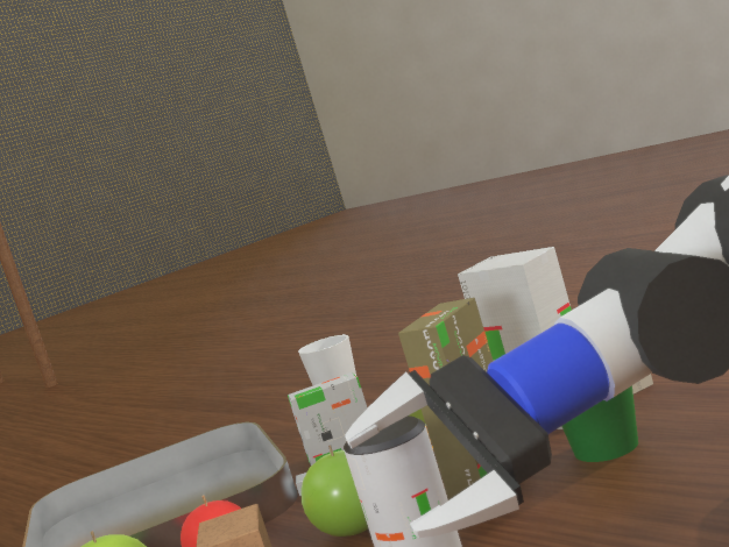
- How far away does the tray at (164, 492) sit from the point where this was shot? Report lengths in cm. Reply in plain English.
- Roughly 115.8 cm from the viewpoint.
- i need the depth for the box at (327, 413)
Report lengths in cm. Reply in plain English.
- Around 108.7 cm.
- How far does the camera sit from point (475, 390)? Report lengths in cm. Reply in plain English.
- Point (475, 390) sits about 65.5 cm away.
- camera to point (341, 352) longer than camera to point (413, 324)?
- yes
